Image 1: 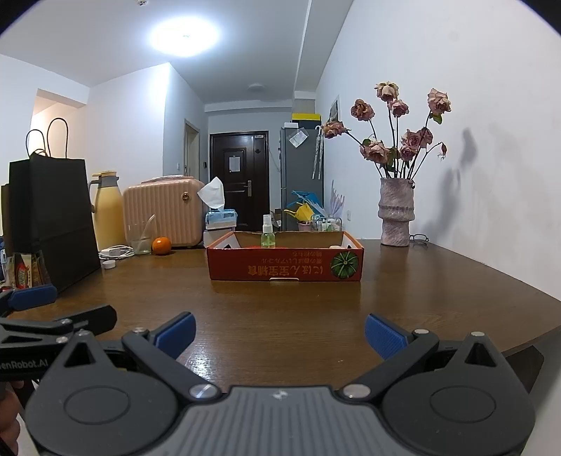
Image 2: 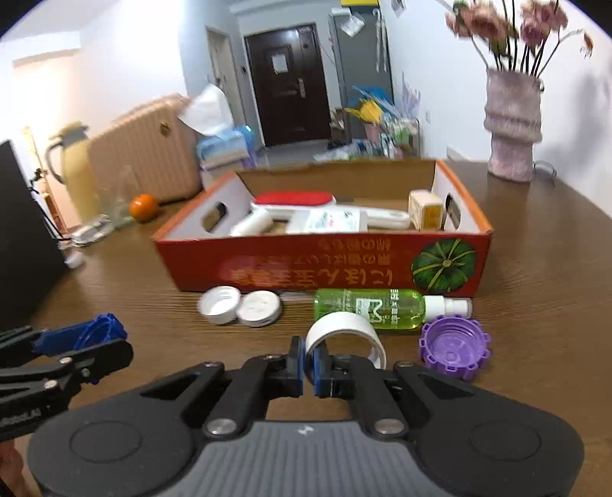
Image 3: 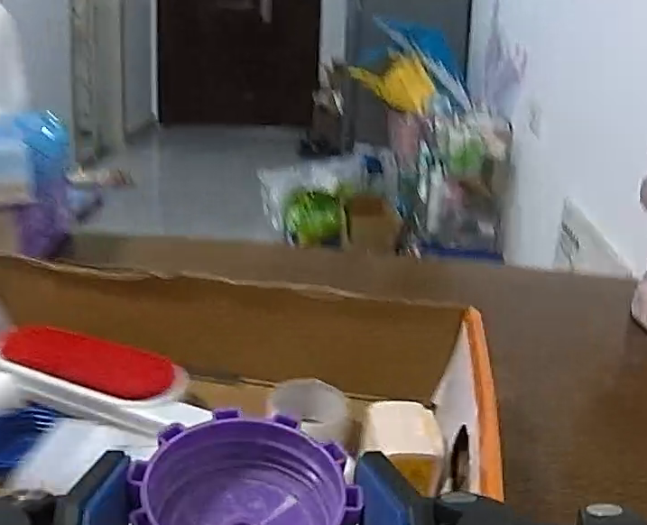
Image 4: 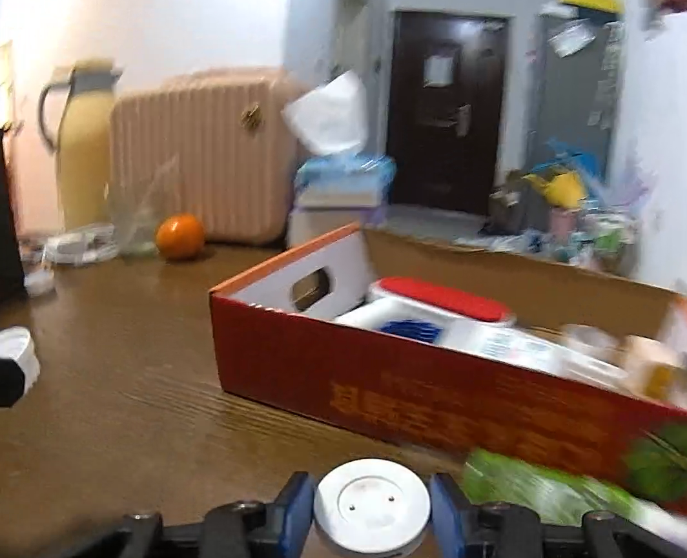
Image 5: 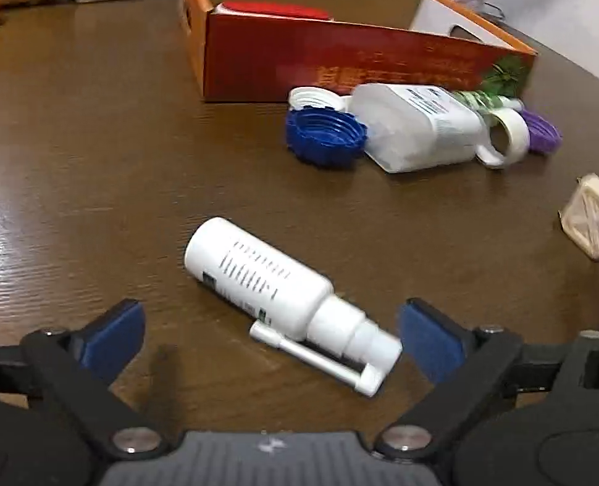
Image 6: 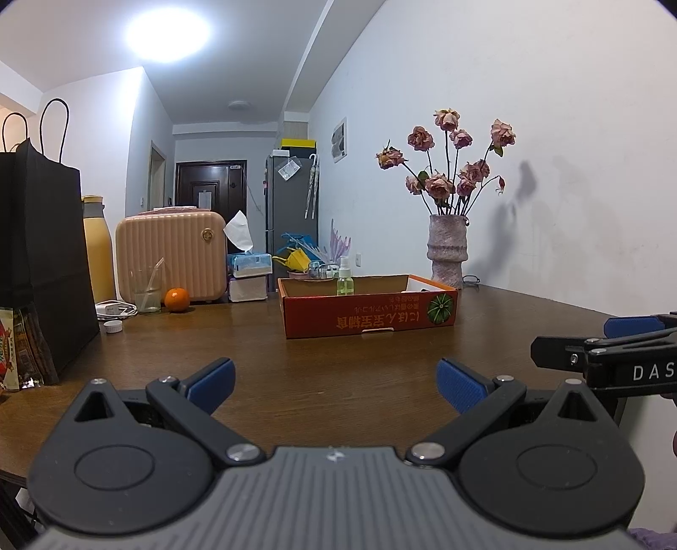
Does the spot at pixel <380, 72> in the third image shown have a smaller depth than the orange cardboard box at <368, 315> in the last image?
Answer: No.
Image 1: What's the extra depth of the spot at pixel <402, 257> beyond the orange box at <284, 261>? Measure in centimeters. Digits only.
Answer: 17.6
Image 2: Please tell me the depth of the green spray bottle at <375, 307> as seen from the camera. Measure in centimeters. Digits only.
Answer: 20.9
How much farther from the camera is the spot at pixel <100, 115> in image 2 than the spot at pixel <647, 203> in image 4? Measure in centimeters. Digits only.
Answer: 40.1
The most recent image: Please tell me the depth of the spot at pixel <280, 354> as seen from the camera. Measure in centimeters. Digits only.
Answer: 44.8
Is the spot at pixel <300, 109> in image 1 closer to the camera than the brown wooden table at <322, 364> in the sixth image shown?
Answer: No.
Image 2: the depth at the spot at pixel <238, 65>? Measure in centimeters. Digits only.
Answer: 330.8
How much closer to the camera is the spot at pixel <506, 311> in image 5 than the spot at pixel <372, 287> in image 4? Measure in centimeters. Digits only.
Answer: 21.1
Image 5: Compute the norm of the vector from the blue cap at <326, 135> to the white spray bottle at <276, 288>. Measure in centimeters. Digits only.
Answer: 14.5
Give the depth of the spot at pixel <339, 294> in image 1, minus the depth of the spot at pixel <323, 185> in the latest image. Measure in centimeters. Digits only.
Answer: -265.9
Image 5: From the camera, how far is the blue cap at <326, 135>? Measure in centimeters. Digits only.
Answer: 28.9
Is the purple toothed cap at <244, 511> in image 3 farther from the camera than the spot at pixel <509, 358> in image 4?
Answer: No.
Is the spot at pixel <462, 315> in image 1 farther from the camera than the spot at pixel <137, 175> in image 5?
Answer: Yes.
